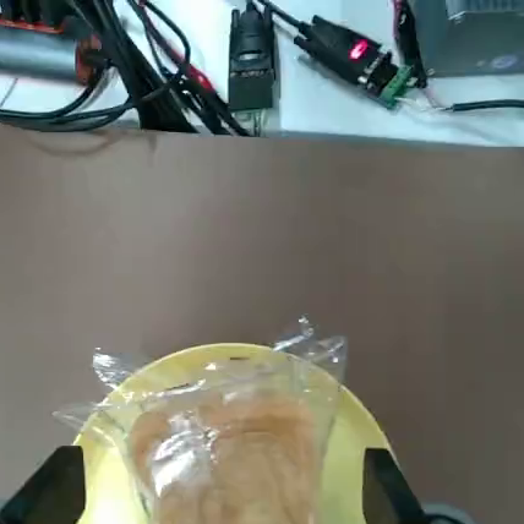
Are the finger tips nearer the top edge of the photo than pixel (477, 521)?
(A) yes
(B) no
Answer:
A
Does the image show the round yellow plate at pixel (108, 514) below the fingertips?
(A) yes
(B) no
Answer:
A
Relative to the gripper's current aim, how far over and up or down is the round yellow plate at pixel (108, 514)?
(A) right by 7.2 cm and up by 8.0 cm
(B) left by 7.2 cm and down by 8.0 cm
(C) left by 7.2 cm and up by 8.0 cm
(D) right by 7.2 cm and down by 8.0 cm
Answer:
B
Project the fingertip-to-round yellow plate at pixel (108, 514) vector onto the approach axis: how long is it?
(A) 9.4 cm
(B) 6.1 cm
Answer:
A
